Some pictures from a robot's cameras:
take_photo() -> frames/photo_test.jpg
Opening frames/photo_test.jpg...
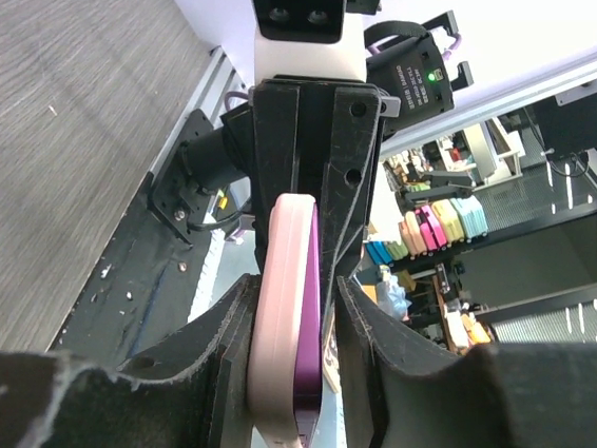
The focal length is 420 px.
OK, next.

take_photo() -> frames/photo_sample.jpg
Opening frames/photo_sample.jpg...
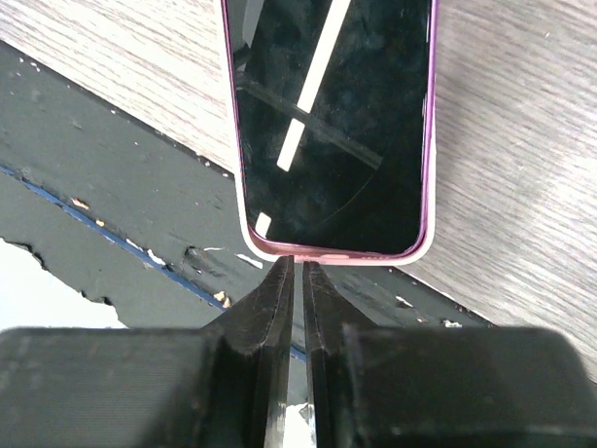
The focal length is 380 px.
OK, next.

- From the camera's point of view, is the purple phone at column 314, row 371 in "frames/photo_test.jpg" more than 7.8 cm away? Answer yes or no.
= yes
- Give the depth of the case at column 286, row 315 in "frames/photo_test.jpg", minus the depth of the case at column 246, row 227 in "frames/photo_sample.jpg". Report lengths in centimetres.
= -4
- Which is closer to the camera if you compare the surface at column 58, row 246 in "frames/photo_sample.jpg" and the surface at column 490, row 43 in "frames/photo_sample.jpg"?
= surface at column 490, row 43 in "frames/photo_sample.jpg"
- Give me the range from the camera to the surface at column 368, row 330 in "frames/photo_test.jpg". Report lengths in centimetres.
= 9
